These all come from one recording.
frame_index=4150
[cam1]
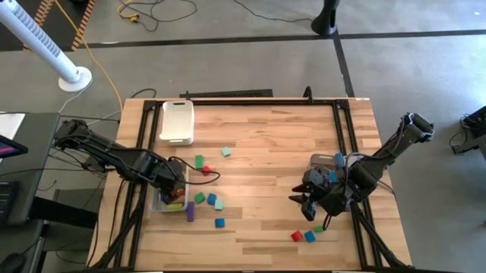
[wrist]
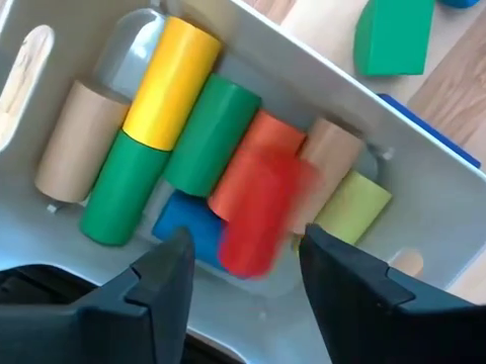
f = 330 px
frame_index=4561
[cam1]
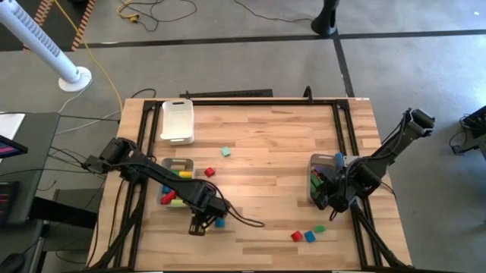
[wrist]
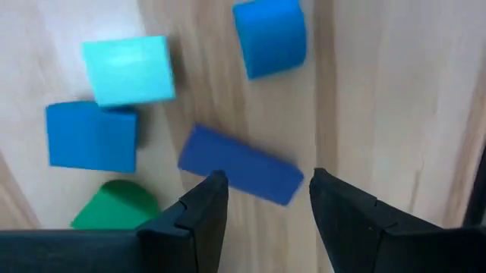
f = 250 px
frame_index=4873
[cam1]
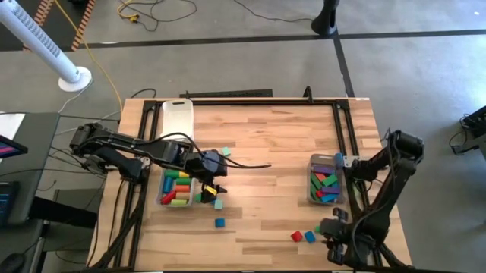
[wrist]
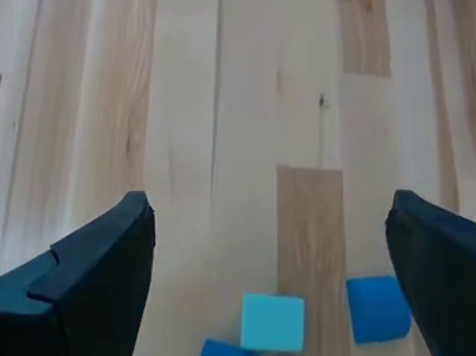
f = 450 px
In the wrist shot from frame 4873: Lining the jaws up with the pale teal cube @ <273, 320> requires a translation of 15 millimetres right and 127 millimetres down.
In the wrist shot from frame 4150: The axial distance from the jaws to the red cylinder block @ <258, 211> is 49 millimetres.
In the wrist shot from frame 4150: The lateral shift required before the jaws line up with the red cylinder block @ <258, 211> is 11 millimetres right.
